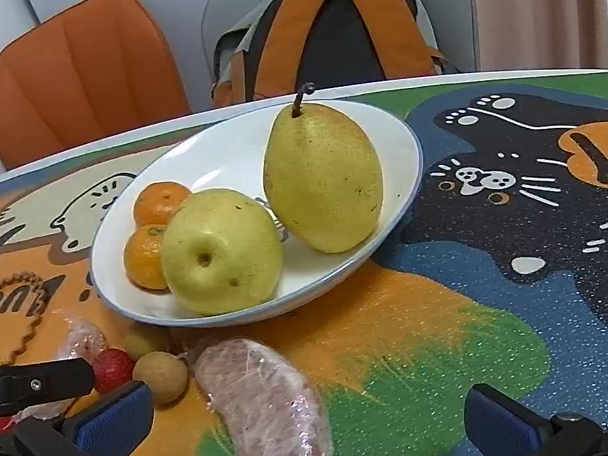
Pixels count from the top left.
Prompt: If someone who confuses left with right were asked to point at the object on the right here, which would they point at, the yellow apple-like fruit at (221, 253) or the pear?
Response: the yellow apple-like fruit

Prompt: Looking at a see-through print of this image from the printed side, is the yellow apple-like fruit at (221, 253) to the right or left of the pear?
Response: left

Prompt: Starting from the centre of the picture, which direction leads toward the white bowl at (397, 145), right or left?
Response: right

